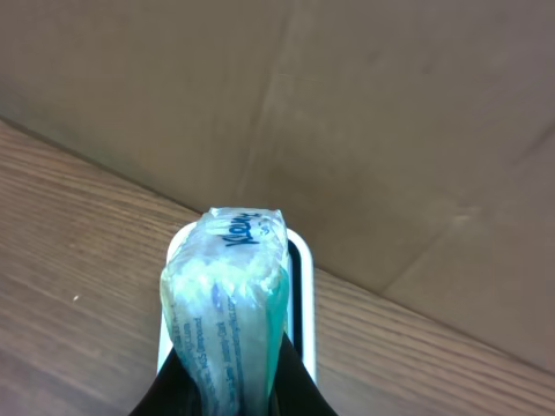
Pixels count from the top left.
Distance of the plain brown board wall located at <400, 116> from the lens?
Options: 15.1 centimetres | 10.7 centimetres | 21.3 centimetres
21.3 centimetres
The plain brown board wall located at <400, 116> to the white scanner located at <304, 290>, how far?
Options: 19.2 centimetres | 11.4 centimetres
11.4 centimetres
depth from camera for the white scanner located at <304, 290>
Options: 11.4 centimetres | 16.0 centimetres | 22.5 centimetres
22.5 centimetres
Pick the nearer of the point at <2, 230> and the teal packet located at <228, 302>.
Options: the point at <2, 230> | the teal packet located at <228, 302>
the teal packet located at <228, 302>
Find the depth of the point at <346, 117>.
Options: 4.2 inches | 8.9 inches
8.9 inches
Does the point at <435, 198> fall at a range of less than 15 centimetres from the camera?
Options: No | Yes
No
